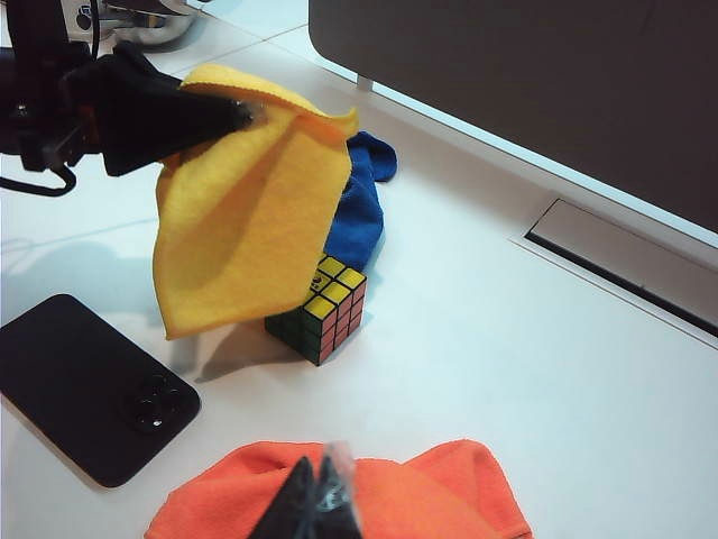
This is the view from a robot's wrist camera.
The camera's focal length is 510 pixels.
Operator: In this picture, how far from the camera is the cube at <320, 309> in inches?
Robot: 14.4 inches
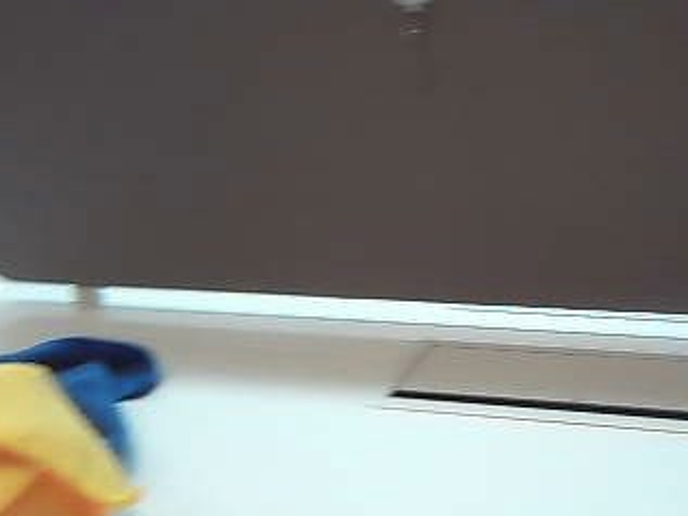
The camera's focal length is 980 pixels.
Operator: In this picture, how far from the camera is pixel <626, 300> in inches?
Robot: 26.7 inches
